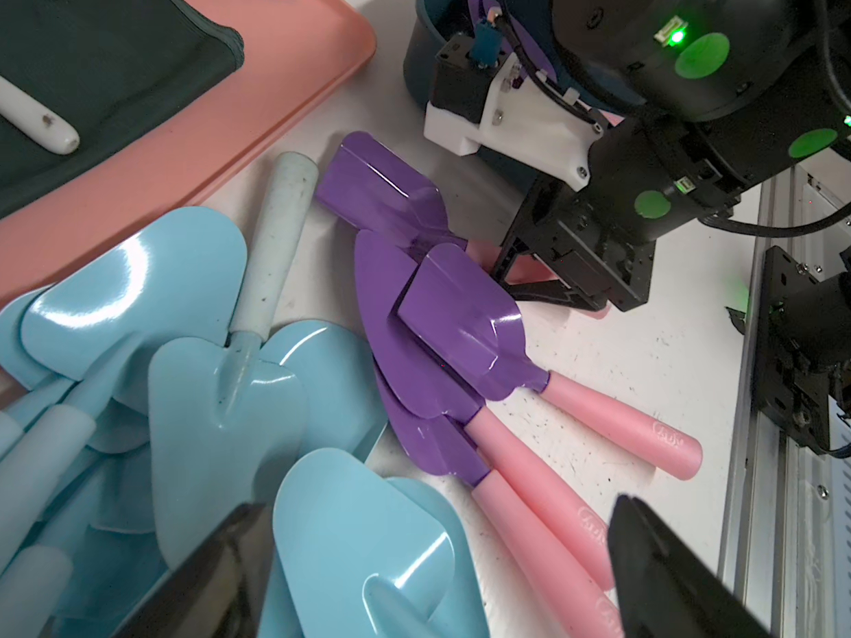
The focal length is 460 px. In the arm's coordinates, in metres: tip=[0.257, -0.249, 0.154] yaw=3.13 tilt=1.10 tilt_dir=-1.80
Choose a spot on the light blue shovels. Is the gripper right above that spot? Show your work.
Light blue shovels: at (190, 296)
Spot straight below the gripper: (327, 552)
Gap right in the image ≈ -0.076 m
Gap up in the image ≈ 0.096 m
Image right, in the arm's axes = (cos(yaw), sin(yaw)) = (cos(3.13), sin(3.13)) = (-1.000, 0.012)
Image up, in the arm's axes = (-sin(yaw), cos(yaw)) = (-0.012, -1.000)
Move = gap right · image right + gap up · image up = -0.076 · (-1.000, 0.012) + 0.096 · (-0.012, -1.000) = (0.075, -0.097) m
New position = tip + move = (0.257, -0.249) + (0.075, -0.097) = (0.332, -0.346) m
Distance to move = √(0.075² + (-0.097)²) = 0.123 m
Lined up (within 0.02 m)? 0.123 ≥ 0.02, so no
